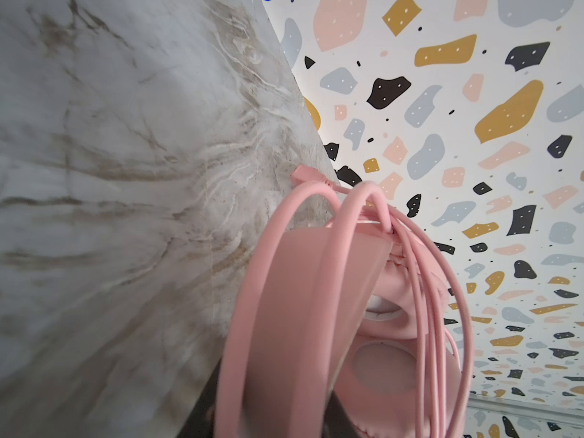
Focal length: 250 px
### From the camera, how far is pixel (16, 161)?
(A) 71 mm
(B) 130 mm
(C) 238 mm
A

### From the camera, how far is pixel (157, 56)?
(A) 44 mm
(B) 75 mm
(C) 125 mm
C

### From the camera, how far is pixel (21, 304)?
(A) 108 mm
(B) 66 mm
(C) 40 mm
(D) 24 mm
B

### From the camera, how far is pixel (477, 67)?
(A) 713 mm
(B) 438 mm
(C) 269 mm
C

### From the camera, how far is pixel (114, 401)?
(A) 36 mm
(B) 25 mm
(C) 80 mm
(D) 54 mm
C

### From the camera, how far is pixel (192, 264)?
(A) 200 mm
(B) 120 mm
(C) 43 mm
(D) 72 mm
B

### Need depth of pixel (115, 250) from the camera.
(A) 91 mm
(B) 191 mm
A

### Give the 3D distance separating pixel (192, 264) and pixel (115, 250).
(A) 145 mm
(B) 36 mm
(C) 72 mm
B

